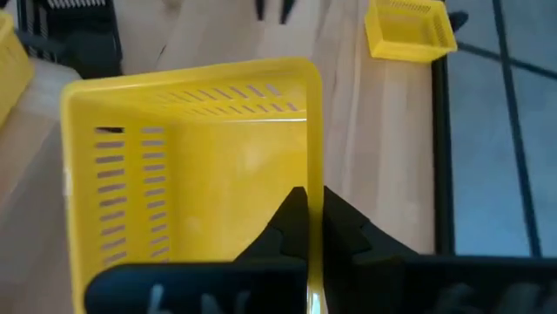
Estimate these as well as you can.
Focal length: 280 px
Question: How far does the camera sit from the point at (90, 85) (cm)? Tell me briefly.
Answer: About 11.8cm.

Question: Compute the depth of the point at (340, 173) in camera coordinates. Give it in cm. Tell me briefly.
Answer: Depth: 44.0cm.

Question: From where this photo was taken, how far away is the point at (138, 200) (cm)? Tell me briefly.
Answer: Roughly 15.4cm.

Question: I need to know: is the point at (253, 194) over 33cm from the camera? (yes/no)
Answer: no

